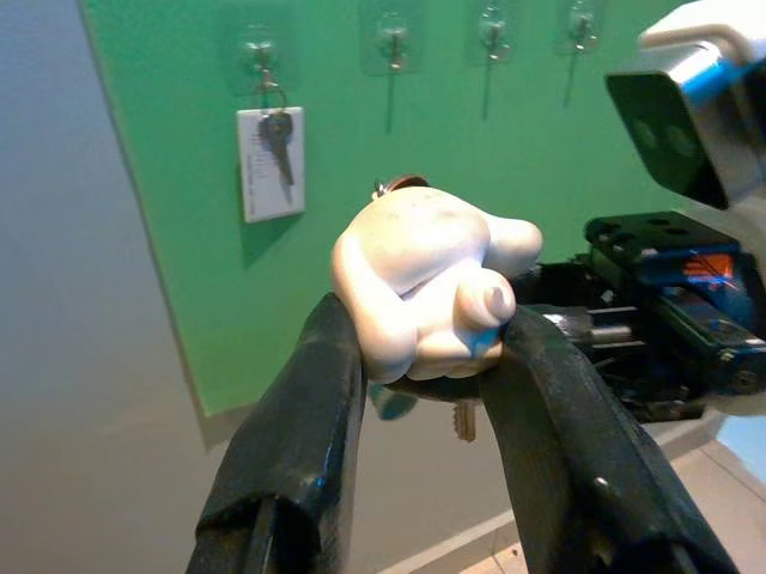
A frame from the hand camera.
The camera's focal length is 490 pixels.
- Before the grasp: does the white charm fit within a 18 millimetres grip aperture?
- No.
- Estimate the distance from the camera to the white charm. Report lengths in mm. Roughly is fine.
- 92 millimetres.
